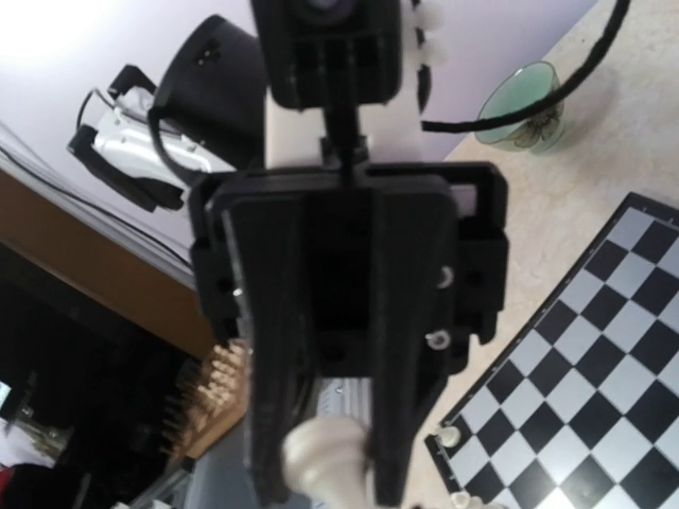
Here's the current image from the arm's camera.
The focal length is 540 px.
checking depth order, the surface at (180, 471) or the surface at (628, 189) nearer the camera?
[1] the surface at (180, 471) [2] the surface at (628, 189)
2
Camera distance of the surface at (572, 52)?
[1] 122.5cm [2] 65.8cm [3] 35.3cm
2
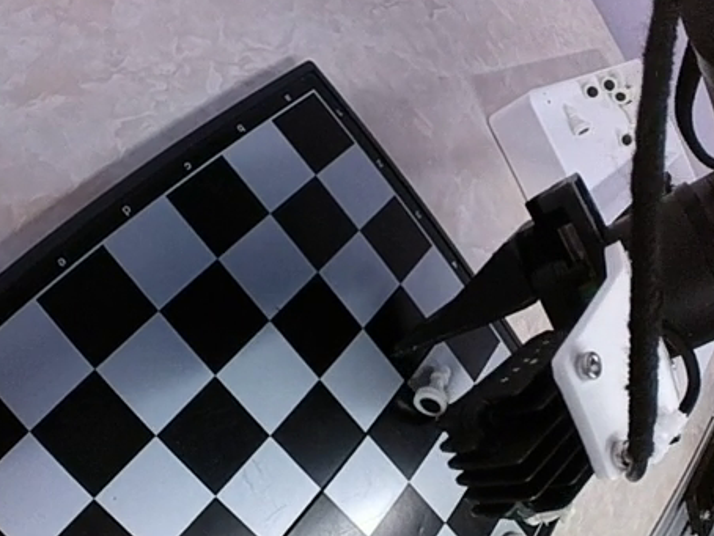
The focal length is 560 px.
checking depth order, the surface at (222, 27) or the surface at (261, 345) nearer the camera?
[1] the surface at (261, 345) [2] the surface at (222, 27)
1
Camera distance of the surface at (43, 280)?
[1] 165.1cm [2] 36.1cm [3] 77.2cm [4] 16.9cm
4
